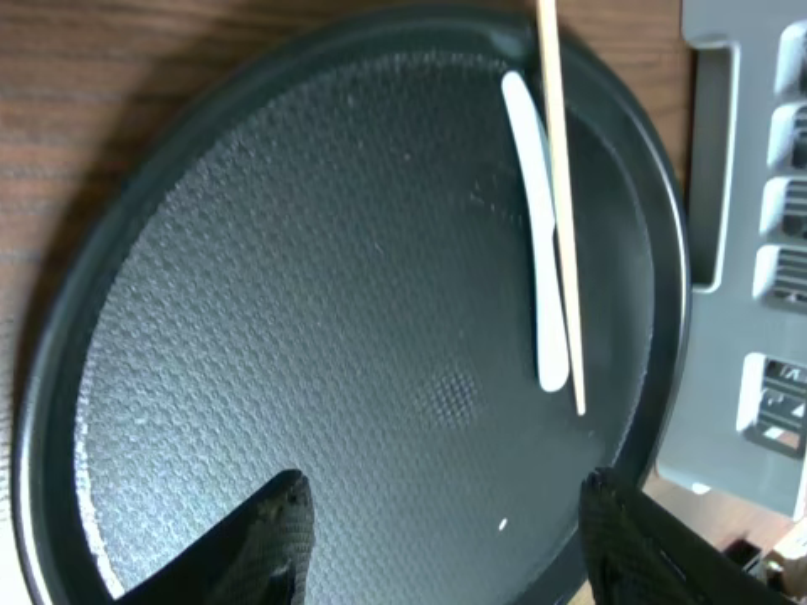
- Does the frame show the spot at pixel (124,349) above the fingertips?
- yes
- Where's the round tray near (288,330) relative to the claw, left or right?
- left
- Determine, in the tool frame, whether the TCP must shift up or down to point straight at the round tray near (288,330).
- down
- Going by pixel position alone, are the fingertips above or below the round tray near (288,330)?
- below
